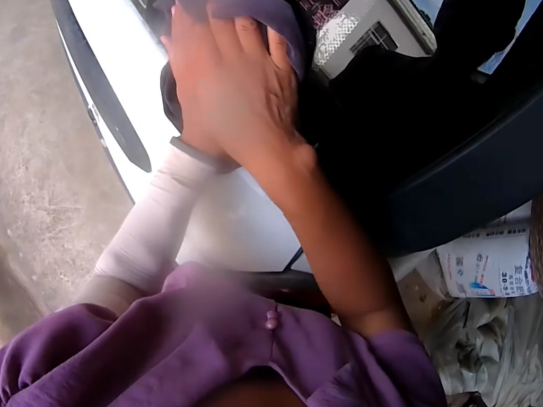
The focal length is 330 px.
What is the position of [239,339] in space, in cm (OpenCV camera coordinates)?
(-2.2, 11.1, 24.8)

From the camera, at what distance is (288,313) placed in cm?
30.8

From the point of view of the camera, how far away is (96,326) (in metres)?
0.184

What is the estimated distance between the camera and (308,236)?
305 mm

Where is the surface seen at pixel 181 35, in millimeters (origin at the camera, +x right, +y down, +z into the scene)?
(-87, -168, 284)

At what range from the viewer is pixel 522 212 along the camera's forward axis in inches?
54.28

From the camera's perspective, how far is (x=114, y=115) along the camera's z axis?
436 mm

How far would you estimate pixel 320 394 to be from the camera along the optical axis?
0.198 metres

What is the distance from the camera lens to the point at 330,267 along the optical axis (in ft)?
1.045

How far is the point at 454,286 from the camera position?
5.182 ft

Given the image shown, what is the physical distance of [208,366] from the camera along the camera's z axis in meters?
0.196
